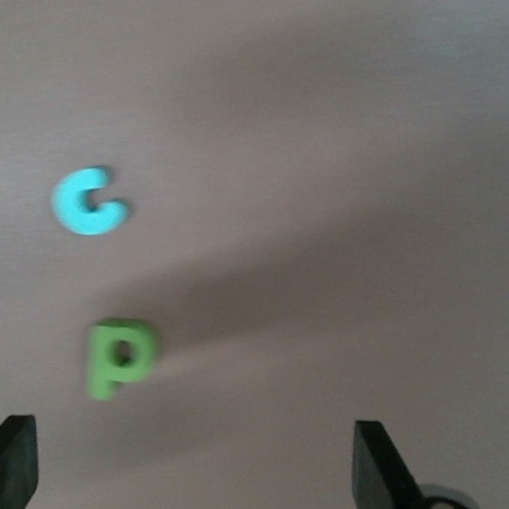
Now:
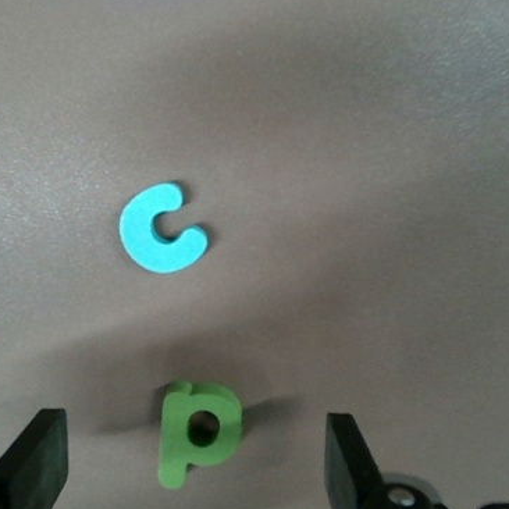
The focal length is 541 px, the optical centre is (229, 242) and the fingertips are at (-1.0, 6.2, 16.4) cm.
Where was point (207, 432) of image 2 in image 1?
[126, 355]
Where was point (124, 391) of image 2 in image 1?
[56, 326]
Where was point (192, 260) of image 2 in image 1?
[114, 225]
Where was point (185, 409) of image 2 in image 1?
[107, 338]
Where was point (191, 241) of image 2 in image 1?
[112, 211]
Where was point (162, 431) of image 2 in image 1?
[89, 355]
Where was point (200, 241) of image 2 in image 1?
[121, 211]
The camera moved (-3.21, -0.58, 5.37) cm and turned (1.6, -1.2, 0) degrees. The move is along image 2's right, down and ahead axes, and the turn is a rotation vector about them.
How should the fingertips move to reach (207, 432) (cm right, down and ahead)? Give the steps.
Match in image 1: (126, 355)
Lens distortion: small
Without the rotation = (126, 355) rotated by (-1.6, 1.2, 0) degrees = (137, 370)
Shift in x = 137 - 207 = -70 px
Pixels from centre = 137 - 229 = -92 px
Depth = (focal length × move right - pixels from centre × move ahead) / shift = (541 × (-3.21) - (-92) × 5.37) / (-70) = (-1736.61 - (-494.04)) / (-70) = -1242.57 / (-70) = 17.8 cm
Right of the camera = (x - centre x) × depth / focal length = (207 - 229) × 17.8 / 541 = -0.7 cm
Down from the camera = (y - centre y) × depth / focal length = (432 - 242) × 17.8 / 541 = 6.3 cm
From the fingertips = (right, down, depth) - fingertips = (-0.7, 6.3, 17.8) - (-1.0, 6.2, 16.4) = (0.3, 0.1, 1.4) cm
If I closed now, would that point be between the fingertips? maybe
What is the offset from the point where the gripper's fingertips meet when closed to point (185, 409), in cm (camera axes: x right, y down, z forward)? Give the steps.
Match in image 1: (107, 338)
Lens distortion: small
Without the rotation = (107, 338) rotated by (-1.6, 1.2, 0) degrees = (118, 353)
Shift in x = 118 - 185 = -67 px
Pixels from centre = 118 - 229 = -111 px
Depth = (focal length × move right - pixels from centre × move ahead) / shift = (541 × (-3.21) - (-111) × 5.37) / (-67) = (-1736.61 - (-596.07)) / (-67) = -1140.54 / (-67) = 17.0 cm
Right of the camera = (x - centre x) × depth / focal length = (185 - 229) × 17.0 / 541 = -1.4 cm
Down from the camera = (y - centre y) × depth / focal length = (409 - 242) × 17.0 / 541 = 5.2 cm
From the fingertips = (right, down, depth) - fingertips = (-1.4, 5.2, 17.0) - (-1.0, 6.2, 16.4) = (-0.4, -1.0, 0.6) cm
If I closed now, would that point be between the fingertips? maybe
